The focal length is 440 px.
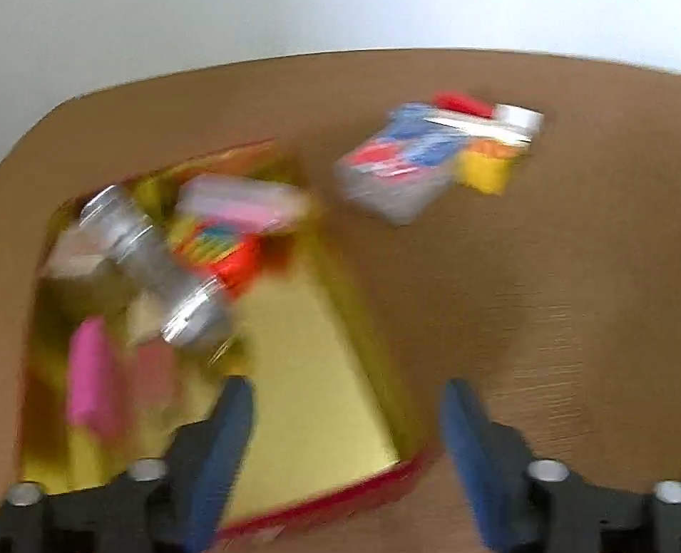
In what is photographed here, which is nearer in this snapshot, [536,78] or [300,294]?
[300,294]

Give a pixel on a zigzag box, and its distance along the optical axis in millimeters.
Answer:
[518, 120], 327 millimeters

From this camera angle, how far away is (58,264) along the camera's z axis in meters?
0.254

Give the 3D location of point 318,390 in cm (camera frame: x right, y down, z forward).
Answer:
(-1.2, 6.1, 23.1)

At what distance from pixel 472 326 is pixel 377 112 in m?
0.240

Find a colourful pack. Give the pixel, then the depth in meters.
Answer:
[218,252], 0.286 meters

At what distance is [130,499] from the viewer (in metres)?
0.068

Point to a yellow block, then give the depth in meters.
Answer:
[485, 167], 0.302 meters

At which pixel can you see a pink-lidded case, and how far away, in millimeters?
(240,199), 289 millimeters

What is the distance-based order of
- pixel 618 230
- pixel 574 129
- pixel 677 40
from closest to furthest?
pixel 618 230, pixel 574 129, pixel 677 40

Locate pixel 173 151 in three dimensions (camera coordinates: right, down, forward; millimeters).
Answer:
(-162, -120, 394)

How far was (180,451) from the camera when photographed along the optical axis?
0.276 feet

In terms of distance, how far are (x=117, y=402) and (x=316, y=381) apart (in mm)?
123

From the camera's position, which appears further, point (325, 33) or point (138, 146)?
point (325, 33)

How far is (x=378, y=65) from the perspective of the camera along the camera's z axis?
462 mm

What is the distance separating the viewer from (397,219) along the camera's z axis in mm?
298

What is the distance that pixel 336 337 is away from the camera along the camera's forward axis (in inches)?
9.91

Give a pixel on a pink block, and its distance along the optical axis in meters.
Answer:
(93, 381), 0.224 meters

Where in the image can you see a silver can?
(155,266)

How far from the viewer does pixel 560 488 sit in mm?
69

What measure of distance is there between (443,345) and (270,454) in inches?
4.29

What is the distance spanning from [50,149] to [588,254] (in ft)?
1.923

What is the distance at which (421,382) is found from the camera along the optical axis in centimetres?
22.2
